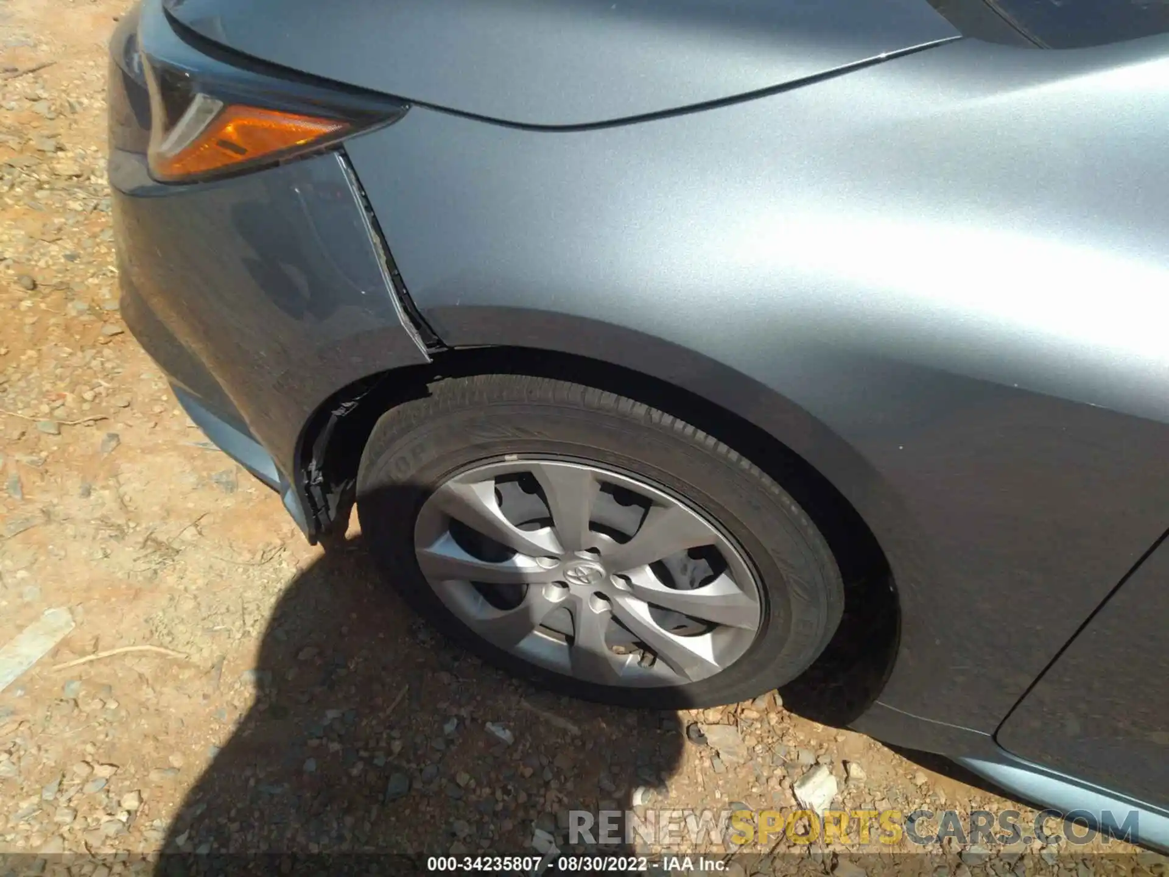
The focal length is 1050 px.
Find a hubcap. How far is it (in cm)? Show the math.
Pixel: (587, 573)
Edges: (419, 517), (758, 627)
Size in the image = √((758 − 419)² + (627 − 517)²) = 356 px
Actual size ≈ 44.4 cm
Depth = focal length × actual size ÷ size in the image = 1050 × 44.4 ÷ 356 = 131.0 cm
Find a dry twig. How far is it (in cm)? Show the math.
Pixel: (120, 653)
Edges: (53, 668), (189, 656)
Size in the image = √((189 − 53)² + (668 − 656)²) = 137 px
Actual size ≈ 19.2 cm
Depth = focal length × actual size ÷ size in the image = 1050 × 19.2 ÷ 137 = 147.2 cm
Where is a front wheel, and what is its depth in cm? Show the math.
Pixel: (596, 544)
Edges: (365, 456), (831, 631)
Size in the image = √((831 − 365)² + (631 − 456)²) = 498 px
Actual size ≈ 60.1 cm
Depth = focal length × actual size ÷ size in the image = 1050 × 60.1 ÷ 498 = 126.7 cm
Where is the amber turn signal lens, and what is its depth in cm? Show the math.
Pixel: (235, 138)
Edges: (151, 154), (347, 124)
Size in the image = √((347 − 151)² + (154 − 124)²) = 198 px
Actual size ≈ 20.9 cm
Depth = focal length × actual size ÷ size in the image = 1050 × 20.9 ÷ 198 = 110.8 cm
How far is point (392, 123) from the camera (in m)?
1.04
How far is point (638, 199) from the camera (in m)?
1.00
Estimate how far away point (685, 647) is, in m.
1.33
